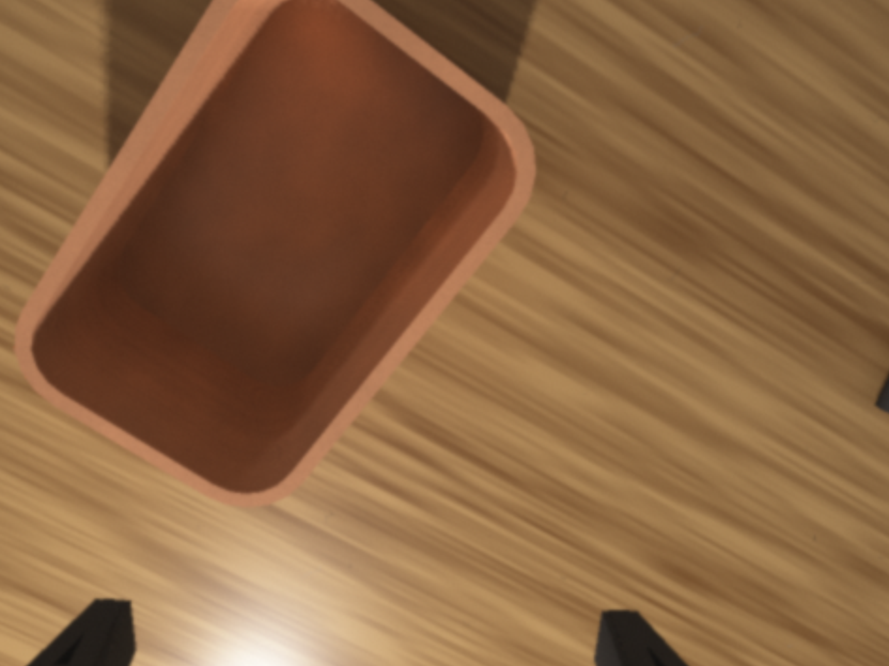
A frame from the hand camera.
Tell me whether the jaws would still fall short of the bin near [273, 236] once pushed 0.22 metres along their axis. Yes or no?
No.
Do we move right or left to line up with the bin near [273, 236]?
It's left for the bin near [273, 236].
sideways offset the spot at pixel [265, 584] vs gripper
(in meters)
Estimate: 0.033 metres left.
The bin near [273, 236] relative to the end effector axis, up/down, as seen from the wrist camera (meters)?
Estimate: 0.032 metres up.
